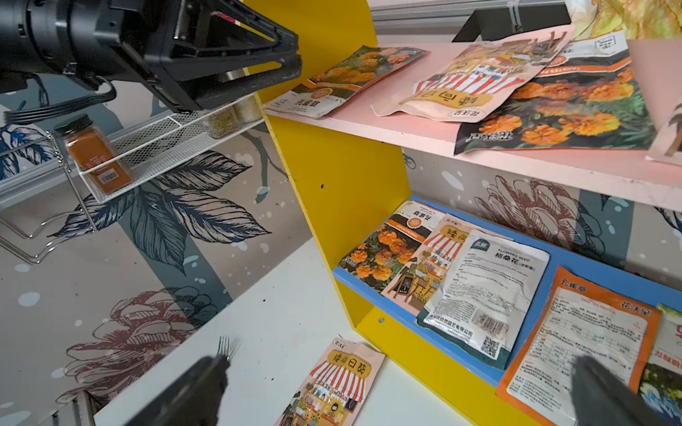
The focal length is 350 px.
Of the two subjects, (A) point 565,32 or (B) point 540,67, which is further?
(A) point 565,32

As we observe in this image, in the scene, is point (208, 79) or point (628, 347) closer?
point (208, 79)

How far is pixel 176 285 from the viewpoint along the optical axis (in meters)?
0.800

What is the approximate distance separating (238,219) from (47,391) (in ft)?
1.310

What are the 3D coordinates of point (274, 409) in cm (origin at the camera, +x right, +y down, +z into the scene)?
(-9.4, 27.6, 59.8)

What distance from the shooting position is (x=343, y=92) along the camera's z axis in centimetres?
35.6

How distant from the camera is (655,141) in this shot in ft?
0.524

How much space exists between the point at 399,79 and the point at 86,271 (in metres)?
0.643

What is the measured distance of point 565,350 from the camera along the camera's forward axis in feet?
1.177

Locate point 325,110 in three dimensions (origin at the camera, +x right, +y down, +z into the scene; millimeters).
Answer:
(-13, -92, 336)

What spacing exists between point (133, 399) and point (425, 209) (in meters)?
0.590

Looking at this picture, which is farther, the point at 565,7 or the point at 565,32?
the point at 565,7

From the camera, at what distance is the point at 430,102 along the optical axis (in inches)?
10.74

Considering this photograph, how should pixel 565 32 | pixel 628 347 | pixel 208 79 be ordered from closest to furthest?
pixel 208 79 < pixel 565 32 < pixel 628 347

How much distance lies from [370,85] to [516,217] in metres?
0.517

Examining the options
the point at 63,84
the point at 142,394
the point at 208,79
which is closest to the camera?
the point at 208,79

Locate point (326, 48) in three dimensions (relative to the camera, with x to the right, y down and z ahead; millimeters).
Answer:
(-17, -198, 444)

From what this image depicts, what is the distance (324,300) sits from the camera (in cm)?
72.7

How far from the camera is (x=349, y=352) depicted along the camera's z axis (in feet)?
2.031

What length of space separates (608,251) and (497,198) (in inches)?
8.77

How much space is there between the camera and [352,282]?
0.530m

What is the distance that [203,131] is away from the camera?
0.652m

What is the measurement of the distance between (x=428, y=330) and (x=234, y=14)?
36.7cm
